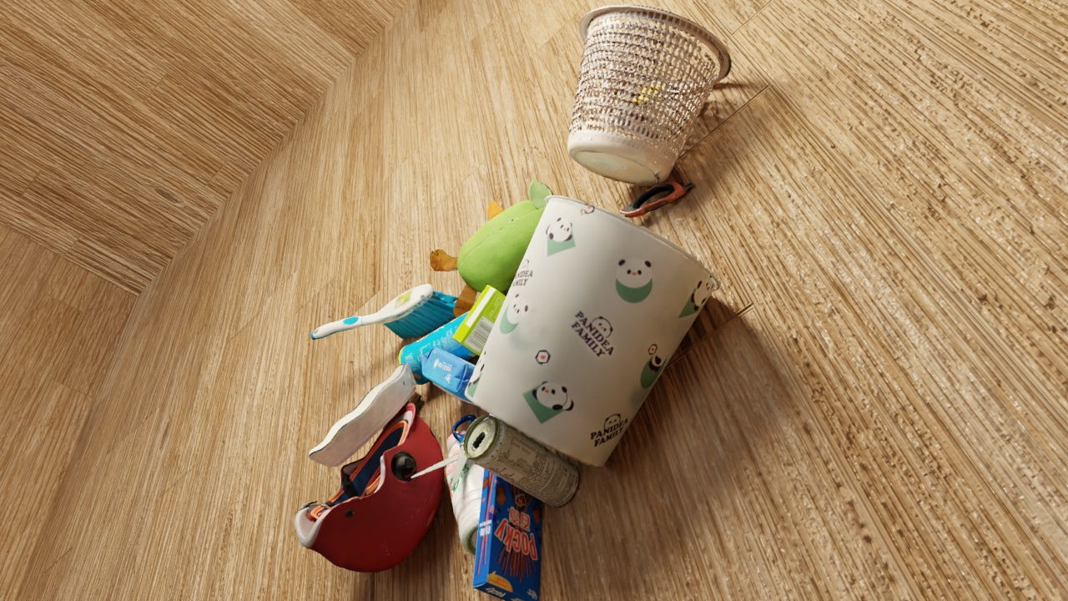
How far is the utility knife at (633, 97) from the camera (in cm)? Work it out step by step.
Opposite edges: (594, 96), (678, 90)
True size across the view ≈ 14.2 cm
Size in pixels = √((678 - 594)² + (96 - 90)²) = 84 px
Focal length ≈ 770 px
Distance = focal length · true size / size in pixels = 770 · 14.2 / 84 = 130.2 cm
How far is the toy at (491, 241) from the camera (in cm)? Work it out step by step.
Opposite edges: (438, 271), (544, 184)
True size across the view ≈ 22.4 cm
Size in pixels = √((544 - 438)² + (271 - 184)²) = 137 px
Distance = focal length · true size / size in pixels = 770 · 22.4 / 137 = 125.9 cm
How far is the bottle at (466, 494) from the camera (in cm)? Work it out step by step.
Opposite edges: (451, 435), (473, 553)
True size across the view ≈ 15.9 cm
Size in pixels = √((473 - 451)² + (553 - 435)²) = 120 px
Distance = focal length · true size / size in pixels = 770 · 15.9 / 120 = 102.0 cm
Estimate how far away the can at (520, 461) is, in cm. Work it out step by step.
Opposite edges: (467, 430), (575, 492)
True size across the view ≈ 14.6 cm
Size in pixels = √((575 - 467)² + (492 - 430)²) = 125 px
Distance = focal length · true size / size in pixels = 770 · 14.6 / 125 = 89.9 cm
